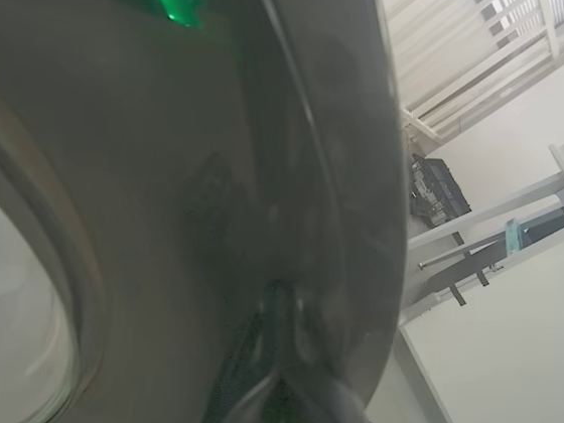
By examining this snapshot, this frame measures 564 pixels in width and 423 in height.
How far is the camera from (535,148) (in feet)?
7.14

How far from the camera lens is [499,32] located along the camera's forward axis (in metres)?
2.02

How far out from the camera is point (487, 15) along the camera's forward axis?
1.93m

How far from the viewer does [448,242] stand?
4.951 ft

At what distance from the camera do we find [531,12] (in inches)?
77.46

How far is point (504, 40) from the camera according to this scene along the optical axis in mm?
2073
